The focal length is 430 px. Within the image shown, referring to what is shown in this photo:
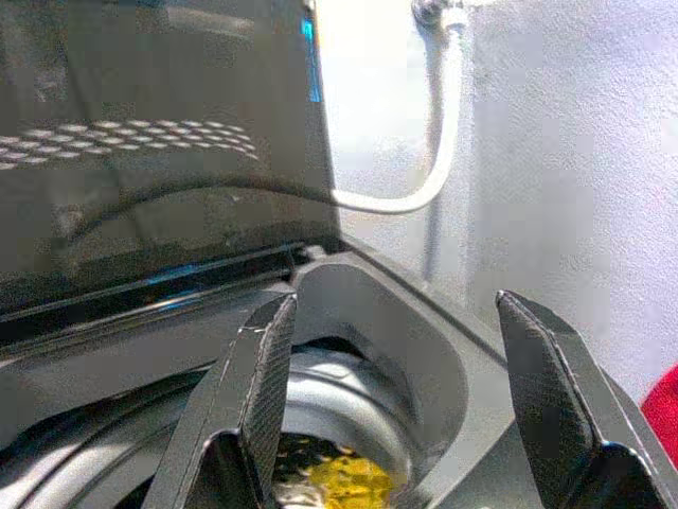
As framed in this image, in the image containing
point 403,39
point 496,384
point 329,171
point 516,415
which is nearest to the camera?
point 516,415

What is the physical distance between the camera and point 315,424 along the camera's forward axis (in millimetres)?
502

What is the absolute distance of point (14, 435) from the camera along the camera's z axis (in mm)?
371

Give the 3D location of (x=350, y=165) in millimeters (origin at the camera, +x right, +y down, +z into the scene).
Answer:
(11, -130, 649)

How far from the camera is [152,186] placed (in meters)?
0.378

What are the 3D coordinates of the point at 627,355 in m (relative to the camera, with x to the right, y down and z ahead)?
(0.389, 0.141, 0.584)

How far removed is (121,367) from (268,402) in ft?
1.205

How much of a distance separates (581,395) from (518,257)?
27.41 inches

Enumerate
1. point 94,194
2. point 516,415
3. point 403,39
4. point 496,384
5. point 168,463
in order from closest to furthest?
point 168,463, point 516,415, point 496,384, point 94,194, point 403,39

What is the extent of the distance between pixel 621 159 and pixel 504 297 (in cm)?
54.0

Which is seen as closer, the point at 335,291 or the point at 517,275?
the point at 335,291

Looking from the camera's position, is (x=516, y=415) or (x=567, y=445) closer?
(x=567, y=445)

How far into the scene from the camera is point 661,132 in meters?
0.493

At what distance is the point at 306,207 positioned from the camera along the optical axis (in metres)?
0.448

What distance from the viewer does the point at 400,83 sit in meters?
0.646

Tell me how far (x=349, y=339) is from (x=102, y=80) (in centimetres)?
31.9

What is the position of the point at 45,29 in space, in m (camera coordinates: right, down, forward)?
(-0.213, -0.160, 0.308)

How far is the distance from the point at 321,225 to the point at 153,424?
270mm

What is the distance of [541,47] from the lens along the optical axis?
59.5 cm

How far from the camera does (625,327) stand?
22.75 inches

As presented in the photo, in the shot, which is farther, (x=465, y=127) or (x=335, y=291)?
(x=465, y=127)

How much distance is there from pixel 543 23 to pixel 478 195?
0.280 metres

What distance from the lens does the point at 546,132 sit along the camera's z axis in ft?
2.032
